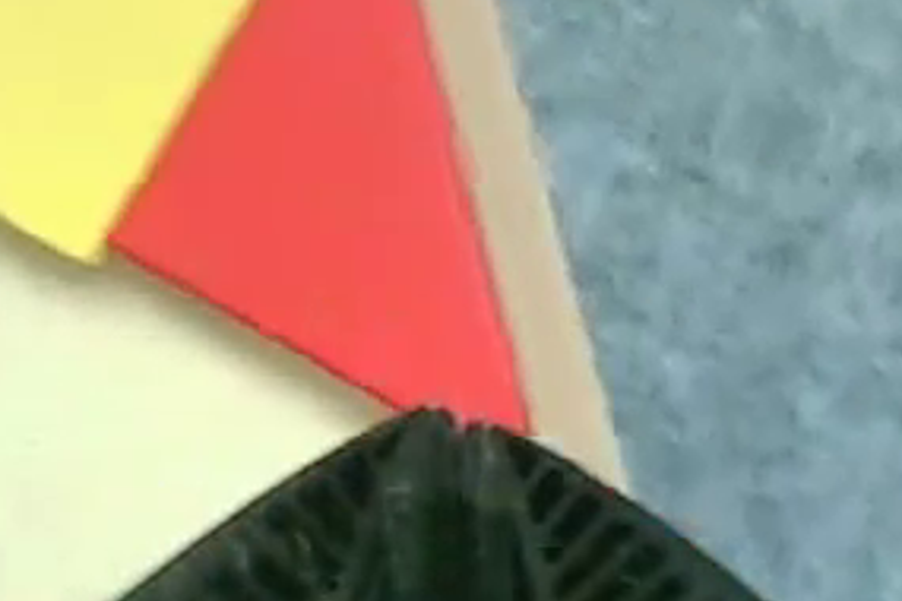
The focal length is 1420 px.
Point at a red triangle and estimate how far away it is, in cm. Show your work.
Location: (305, 197)
Endpoints: (129, 210), (451, 127)
Apparent size = sqrt((451 - 129)^2 + (210 - 127)^2) = 333 px
True size ≈ 4.5 cm
Distance = focal length * true size / apparent size = 1420 * 4.5 / 333 = 19.2 cm
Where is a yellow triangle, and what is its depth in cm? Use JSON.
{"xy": [23, 58], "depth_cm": 19.5}
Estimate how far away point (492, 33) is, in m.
0.194
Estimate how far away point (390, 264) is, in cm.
19.1
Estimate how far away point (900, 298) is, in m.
0.196
